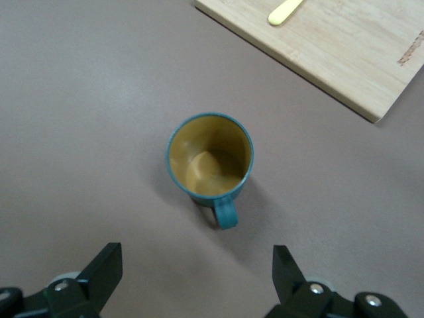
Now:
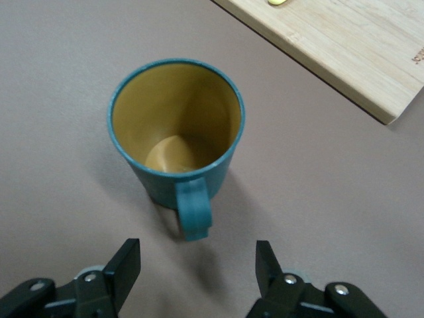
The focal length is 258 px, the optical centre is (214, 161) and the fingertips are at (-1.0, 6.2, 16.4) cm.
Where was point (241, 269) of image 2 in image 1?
[261, 245]
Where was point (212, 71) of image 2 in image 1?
[229, 120]
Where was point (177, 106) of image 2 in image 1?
[206, 135]
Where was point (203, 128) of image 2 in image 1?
[225, 146]
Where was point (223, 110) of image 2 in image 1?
[238, 140]
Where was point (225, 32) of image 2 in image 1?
[235, 54]
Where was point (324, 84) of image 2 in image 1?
[321, 92]
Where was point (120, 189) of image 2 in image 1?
[171, 195]
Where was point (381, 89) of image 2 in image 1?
[368, 94]
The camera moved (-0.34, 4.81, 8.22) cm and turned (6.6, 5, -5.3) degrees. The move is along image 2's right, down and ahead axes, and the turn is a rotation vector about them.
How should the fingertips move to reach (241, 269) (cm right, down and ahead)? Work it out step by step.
In image 1: (261, 245)
Lens distortion: small
Corrected for the turn = (261, 245) rotated by (-6.6, -5, 5.3) degrees = (230, 281)
Disparity in y = 281 − 269 = 12 px
Pixels from centre = 281 − 161 = 120 px
Depth = (focal length × move down − pixels from centre × move ahead) / disparity = (258 × 4.81 − 120 × 8.22) / 12 = (1240.98 − 986.4) / 12 = 254.58 / 12 = 21.2 cm
Right of the camera = (x − centre x) × depth / focal length = (241 − 214) × 21.2 / 258 = 2.2 cm
Down from the camera = (y − centre y) × depth / focal length = (269 − 161) × 21.2 / 258 = 8.9 cm
Offset = (right, down, depth) − fingertips = (2.2, 8.9, 21.2) − (-1.0, 6.2, 16.4) = (3.2, 2.7, 4.8) cm
Is that point where the fingertips would close? no
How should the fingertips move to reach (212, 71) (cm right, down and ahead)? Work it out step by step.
In image 1: (229, 120)
Lens distortion: small
Corrected for the turn = (229, 120) rotated by (-6.6, -5, 5.3) degrees = (209, 151)
Disparity in y = 151 − 71 = 80 px
Pixels from centre = 151 − 161 = -10 px
Depth = (focal length × move down − pixels from centre × move ahead) / disparity = (258 × 4.81 − (-10) × 8.22) / 80 = (1240.98 − (-82.2)) / 80 = 1323.18 / 80 = 16.5 cm
Right of the camera = (x − centre x) × depth / focal length = (212 − 214) × 16.5 / 258 = -0.1 cm
Down from the camera = (y − centre y) × depth / focal length = (71 − 161) × 16.5 / 258 = -5.8 cm
Offset = (right, down, depth) − fingertips = (-0.1, -5.8, 16.5) − (-1.0, 6.2, 16.4) = (0.9, -12.0, 0.1) cm
Is that point where the fingertips would close? no
